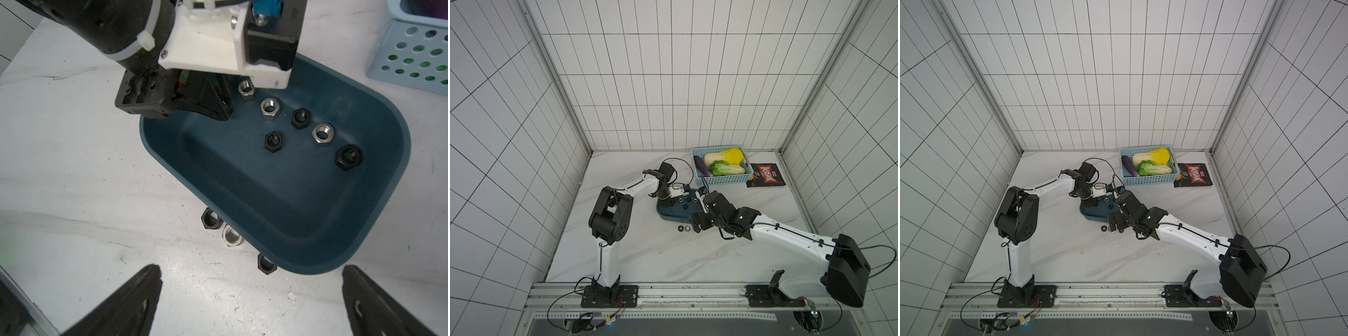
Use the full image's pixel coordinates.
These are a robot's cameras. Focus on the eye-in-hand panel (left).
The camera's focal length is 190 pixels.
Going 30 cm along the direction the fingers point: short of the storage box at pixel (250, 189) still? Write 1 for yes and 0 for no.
0
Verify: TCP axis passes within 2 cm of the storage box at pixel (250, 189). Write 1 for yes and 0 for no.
0
